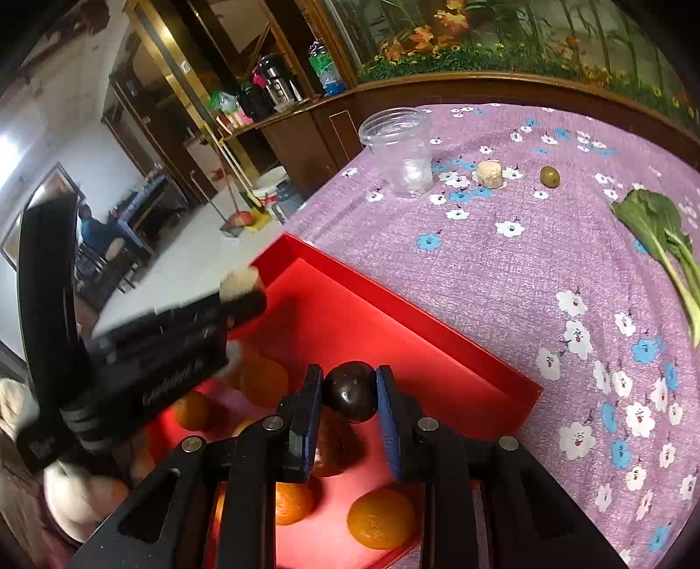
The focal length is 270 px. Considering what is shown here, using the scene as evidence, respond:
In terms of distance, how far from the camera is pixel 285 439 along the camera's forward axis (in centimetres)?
7.5

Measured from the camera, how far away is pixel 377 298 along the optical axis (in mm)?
183

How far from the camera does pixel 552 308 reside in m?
0.148

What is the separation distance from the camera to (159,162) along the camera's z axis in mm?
2786

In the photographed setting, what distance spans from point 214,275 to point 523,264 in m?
2.033

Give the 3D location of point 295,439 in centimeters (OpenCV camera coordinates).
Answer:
(-1.5, 4.1, 7.2)

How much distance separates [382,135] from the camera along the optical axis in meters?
0.220

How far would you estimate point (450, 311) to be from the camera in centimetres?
18.2

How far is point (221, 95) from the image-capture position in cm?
122.3

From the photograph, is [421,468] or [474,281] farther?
[474,281]

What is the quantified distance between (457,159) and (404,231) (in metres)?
0.150

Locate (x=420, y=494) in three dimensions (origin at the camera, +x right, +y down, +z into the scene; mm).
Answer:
(42, 109, 119)

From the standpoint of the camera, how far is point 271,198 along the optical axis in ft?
5.473

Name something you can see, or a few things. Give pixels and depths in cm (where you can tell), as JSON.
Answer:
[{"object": "clear plastic cup", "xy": [400, 148]}, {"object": "brown date", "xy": [336, 451], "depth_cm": 12.8}, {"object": "dark round fruit", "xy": [352, 395], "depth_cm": 11.3}, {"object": "red tray", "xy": [393, 307], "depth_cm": 17.2}, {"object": "green olive-like fruit", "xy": [548, 175], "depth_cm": 20.1}]

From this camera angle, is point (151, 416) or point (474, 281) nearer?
point (151, 416)

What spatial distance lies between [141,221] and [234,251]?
201.0 centimetres

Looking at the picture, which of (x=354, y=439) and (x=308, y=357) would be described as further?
(x=308, y=357)

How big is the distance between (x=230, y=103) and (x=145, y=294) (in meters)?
2.106
